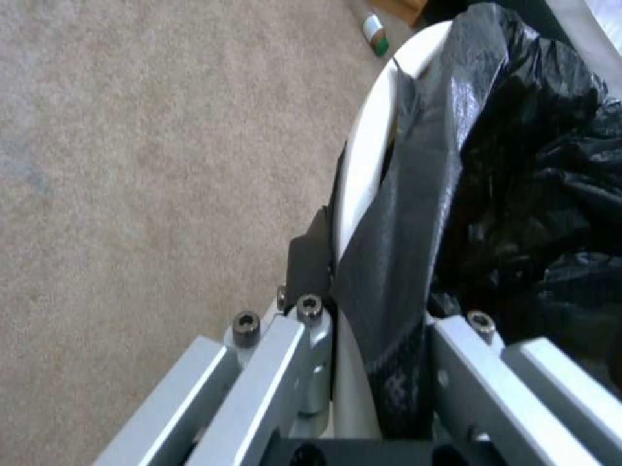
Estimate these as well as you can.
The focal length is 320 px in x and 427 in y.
Prompt: Give me the depth of the spot at pixel (191,79). I need it in inches. Digits only.
Response: 23.1

Prompt: which one is more distant the spot at pixel (576,87) or the spot at pixel (299,140)
Response: spot at pixel (299,140)

Prompt: Depth reading at the spot at pixel (244,193) in inches? Digits only.
Response: 21.9

